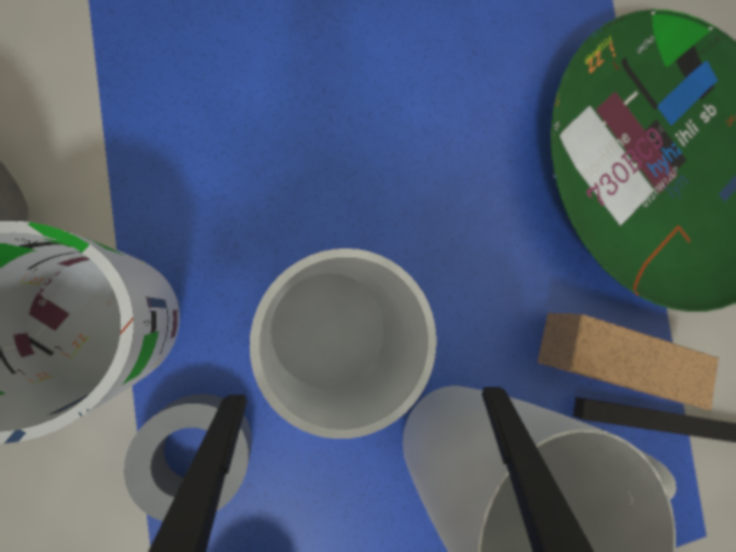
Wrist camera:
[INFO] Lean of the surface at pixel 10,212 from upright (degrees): 0
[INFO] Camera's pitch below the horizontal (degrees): 77
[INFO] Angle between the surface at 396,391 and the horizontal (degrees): 89
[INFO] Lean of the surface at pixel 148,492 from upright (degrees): 89
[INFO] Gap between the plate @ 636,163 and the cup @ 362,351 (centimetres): 13
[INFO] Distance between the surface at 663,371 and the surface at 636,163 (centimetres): 14
